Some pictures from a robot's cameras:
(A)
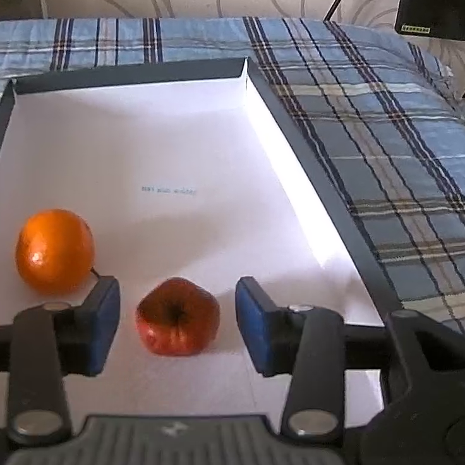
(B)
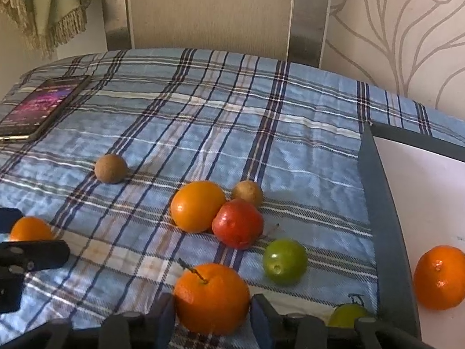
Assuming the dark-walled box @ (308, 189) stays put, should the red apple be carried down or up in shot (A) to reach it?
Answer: up
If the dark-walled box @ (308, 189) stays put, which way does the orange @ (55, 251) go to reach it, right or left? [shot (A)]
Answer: right
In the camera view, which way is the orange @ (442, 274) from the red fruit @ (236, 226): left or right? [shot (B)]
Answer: right
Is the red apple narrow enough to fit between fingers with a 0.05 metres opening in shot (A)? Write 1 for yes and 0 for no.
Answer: 1
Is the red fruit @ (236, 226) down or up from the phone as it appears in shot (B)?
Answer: down
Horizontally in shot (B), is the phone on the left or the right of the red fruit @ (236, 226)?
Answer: left
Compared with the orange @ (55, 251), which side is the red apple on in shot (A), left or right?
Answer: right
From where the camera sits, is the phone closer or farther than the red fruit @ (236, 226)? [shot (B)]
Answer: farther
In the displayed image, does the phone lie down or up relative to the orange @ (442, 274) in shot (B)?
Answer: up
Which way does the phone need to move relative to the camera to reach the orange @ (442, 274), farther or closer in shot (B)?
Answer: closer
